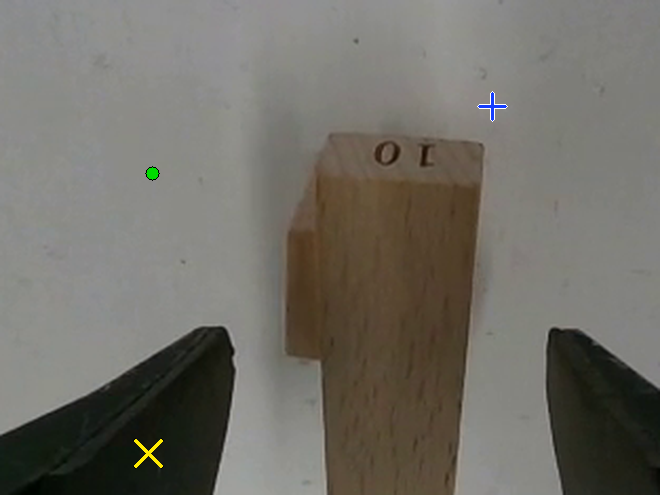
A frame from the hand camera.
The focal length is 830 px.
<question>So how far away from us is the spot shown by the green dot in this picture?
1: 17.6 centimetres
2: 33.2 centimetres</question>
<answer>1</answer>
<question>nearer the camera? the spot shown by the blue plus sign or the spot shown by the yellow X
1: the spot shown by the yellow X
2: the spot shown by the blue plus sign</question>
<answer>1</answer>
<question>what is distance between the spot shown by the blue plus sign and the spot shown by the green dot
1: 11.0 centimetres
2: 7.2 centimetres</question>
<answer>2</answer>
